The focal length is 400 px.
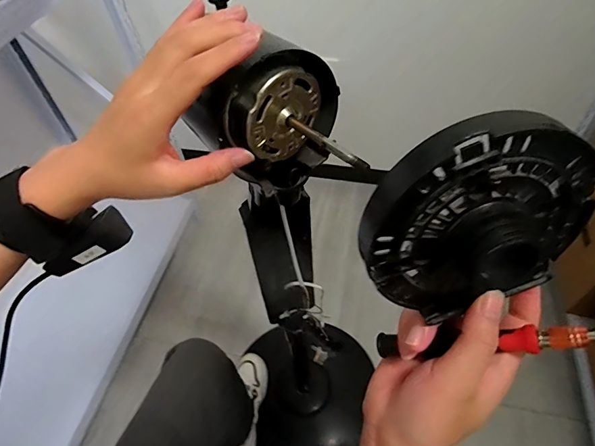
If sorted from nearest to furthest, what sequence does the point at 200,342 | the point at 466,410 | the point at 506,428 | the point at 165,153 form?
the point at 466,410
the point at 165,153
the point at 200,342
the point at 506,428

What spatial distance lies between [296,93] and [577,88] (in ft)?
3.815

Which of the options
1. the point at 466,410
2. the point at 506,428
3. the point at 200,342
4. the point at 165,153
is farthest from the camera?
the point at 506,428

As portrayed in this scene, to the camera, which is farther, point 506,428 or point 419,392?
point 506,428

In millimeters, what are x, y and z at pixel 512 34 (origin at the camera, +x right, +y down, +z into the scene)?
(611, -537, 1119)

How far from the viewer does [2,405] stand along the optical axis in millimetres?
1073

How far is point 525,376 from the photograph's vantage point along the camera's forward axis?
1.179 meters

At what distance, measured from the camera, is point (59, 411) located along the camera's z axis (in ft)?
3.406

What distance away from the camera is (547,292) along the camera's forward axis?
1.167 m

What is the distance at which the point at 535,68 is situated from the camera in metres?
1.131

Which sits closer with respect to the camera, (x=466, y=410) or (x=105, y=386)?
(x=466, y=410)

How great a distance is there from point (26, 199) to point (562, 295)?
1.257 m

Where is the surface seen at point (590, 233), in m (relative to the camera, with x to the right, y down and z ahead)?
(0.742, 0.026, 0.994)

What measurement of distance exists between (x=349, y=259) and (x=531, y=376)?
2.141 feet

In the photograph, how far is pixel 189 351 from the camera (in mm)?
676

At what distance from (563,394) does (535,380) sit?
0.102 m

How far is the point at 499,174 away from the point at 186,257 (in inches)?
53.05

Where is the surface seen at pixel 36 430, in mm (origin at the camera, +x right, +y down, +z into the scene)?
(-656, 520, 1023)

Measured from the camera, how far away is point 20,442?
39.72 inches

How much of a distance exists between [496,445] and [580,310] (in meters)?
0.414

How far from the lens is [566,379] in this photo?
1.055m

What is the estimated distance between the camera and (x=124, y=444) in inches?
22.85
